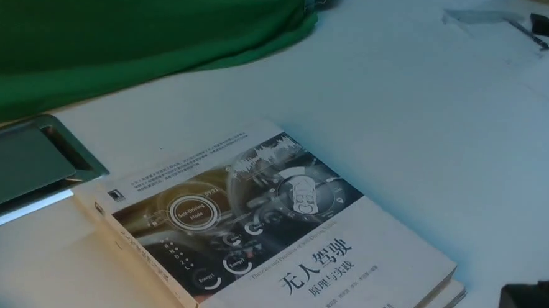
depth offset the surface at (x=452, y=28) relative to the surface at (x=121, y=153) = 9 inches
nearer of the surface at (x=274, y=231) and the surface at (x=548, y=127) = The surface at (x=274, y=231)
camera proximity the surface at (x=53, y=114) vs the surface at (x=48, y=233) = The surface at (x=48, y=233)
depth of the surface at (x=347, y=221) = 18 inches
